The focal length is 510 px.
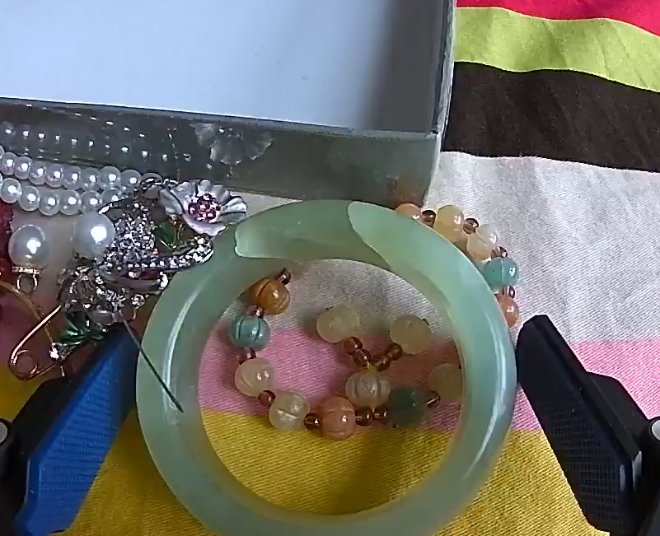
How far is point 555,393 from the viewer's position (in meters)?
0.090

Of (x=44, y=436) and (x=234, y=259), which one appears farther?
(x=234, y=259)

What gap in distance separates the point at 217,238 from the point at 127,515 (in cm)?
6.9

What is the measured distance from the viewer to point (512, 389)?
9.4 cm

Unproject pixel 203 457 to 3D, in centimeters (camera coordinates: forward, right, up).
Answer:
(9.7, -2.5, -3.9)

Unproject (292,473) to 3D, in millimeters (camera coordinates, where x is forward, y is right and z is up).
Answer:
(108, -8, -47)

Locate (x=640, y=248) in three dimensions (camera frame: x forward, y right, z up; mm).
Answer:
(132, 93, 3)

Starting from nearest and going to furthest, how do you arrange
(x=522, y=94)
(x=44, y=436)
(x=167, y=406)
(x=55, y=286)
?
(x=44, y=436) < (x=167, y=406) < (x=55, y=286) < (x=522, y=94)

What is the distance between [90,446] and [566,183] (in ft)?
0.478

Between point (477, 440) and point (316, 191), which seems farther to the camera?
point (316, 191)

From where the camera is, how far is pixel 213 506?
9.0 cm

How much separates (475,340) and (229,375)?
0.058 metres

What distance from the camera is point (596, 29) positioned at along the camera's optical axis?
18.2cm

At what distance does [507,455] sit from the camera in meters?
0.108

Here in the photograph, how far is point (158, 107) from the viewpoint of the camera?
16.0 centimetres

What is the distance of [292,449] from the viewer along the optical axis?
110mm

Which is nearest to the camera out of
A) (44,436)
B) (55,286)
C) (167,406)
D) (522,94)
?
(44,436)

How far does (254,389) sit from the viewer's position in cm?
11.2

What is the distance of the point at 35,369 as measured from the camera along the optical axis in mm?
112

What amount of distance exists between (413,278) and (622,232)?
79mm

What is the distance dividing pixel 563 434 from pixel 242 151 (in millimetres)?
99

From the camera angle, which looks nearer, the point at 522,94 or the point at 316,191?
the point at 316,191

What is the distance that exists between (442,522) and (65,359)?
0.291 ft
